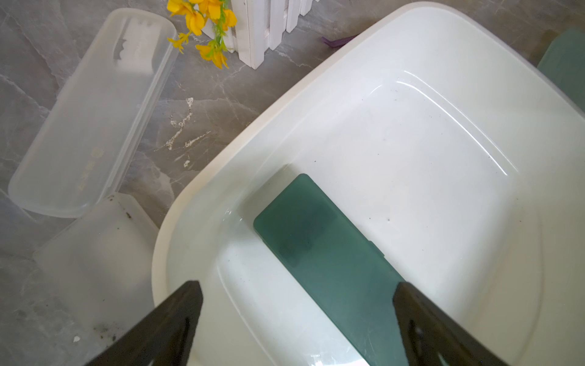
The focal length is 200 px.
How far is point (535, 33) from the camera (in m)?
0.342
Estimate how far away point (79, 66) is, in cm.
20.8
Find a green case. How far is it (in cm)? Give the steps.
Pixel: (336, 263)
Edge pixels: (315, 302), (377, 248)
Apparent size = √((377 − 315)² + (302 − 248)²) = 82 px
True size ≈ 7.3 cm
Depth = focal length × true size ÷ apparent size = 200 × 7.3 ÷ 82 = 17.8 cm
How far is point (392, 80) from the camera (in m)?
0.264
